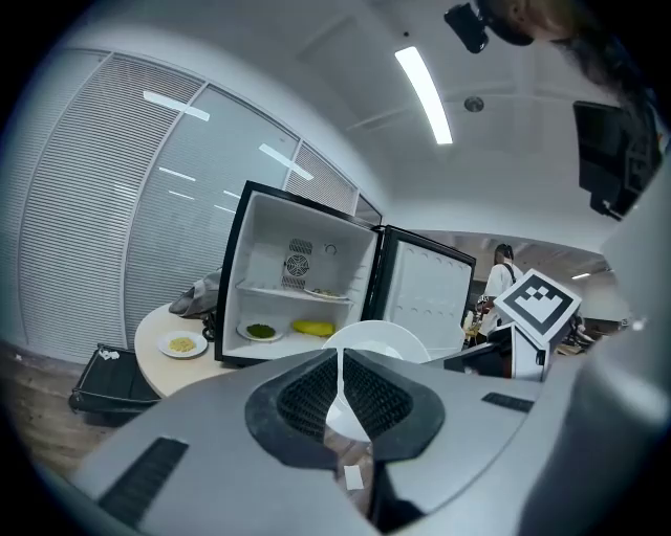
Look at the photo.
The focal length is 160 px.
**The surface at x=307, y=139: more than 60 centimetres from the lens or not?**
yes

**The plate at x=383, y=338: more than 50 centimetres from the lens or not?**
no

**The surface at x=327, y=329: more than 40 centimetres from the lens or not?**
yes

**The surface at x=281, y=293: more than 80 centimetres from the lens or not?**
no

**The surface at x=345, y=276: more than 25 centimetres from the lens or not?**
yes

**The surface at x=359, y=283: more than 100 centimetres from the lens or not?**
no

